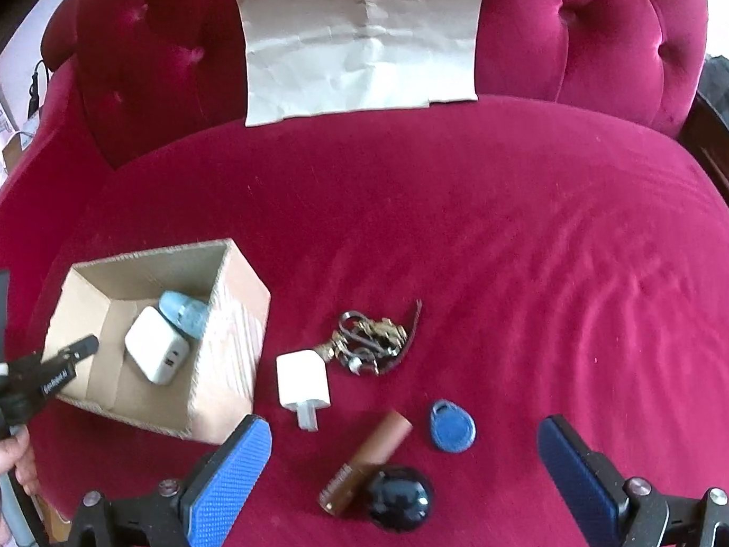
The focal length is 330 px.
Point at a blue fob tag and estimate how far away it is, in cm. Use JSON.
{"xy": [452, 425], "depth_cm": 17.7}
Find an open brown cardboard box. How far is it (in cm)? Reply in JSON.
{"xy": [233, 359], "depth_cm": 17.2}
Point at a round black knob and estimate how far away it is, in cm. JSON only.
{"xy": [399, 498], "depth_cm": 14.3}
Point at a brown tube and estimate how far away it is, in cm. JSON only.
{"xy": [366, 463], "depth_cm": 16.8}
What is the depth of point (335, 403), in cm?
19.0
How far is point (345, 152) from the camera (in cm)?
28.9
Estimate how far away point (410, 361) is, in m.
0.198
